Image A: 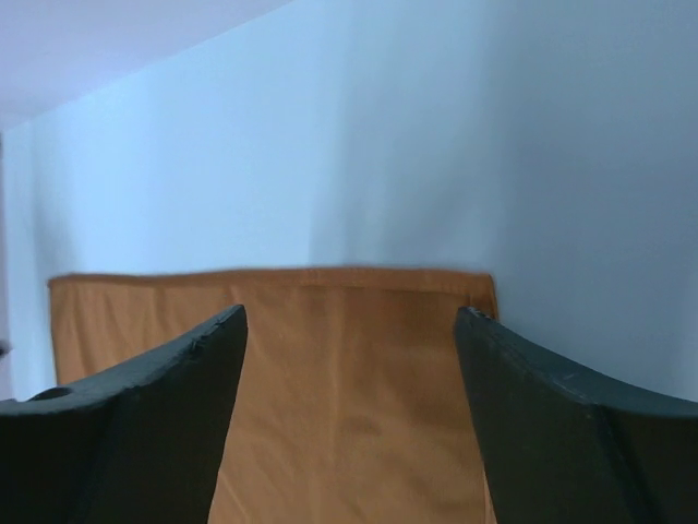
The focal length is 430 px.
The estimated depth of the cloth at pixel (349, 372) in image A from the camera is 20 centimeters.
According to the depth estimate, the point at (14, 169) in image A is 53 centimeters from the camera.
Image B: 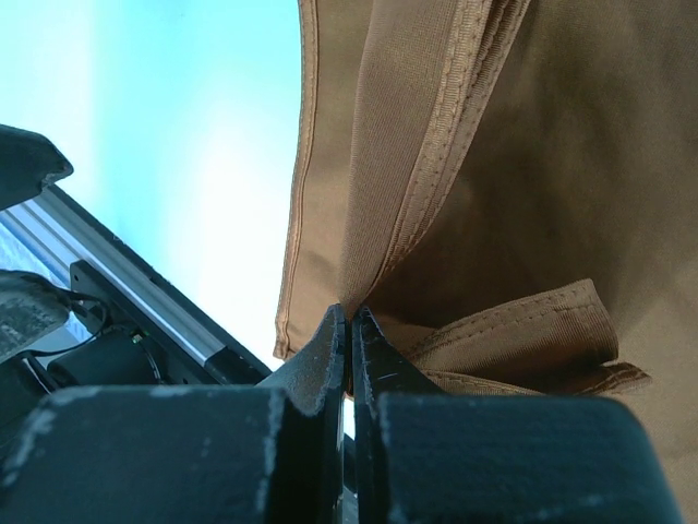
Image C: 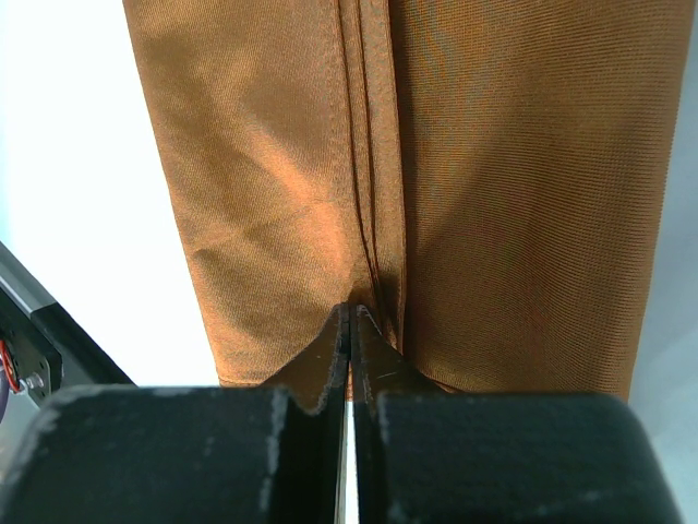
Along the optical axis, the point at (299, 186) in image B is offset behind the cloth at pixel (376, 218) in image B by 8 centimeters.
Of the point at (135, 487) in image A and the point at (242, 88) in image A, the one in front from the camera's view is the point at (135, 487) in image A.
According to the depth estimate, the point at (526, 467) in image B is 3 centimeters from the camera.
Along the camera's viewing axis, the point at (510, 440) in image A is 10 centimeters out.
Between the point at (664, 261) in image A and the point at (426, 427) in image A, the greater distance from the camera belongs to the point at (426, 427) in image A.
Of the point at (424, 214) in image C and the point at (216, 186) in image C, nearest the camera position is the point at (424, 214) in image C.
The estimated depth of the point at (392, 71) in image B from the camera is 13 centimeters.
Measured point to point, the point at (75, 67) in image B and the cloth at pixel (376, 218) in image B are 27 centimeters apart.
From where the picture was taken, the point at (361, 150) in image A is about 20 centimeters away.
